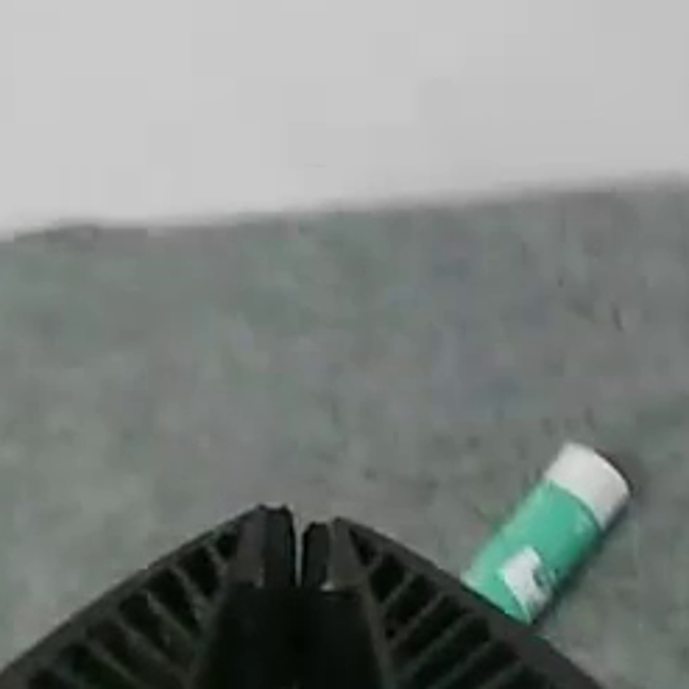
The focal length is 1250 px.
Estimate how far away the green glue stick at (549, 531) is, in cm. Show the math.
Actual span ~ 2.1 cm
Edge pixels: (518, 506), (585, 560)
Apparent span = sqrt((585 - 518)**2 + (560 - 506)**2) = 86 px
Depth = focal length * actual span / apparent span = 1250 * 2.1 / 86 = 30.5 cm
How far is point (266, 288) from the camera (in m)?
0.419
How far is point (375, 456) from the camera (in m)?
0.361
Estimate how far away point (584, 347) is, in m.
0.360
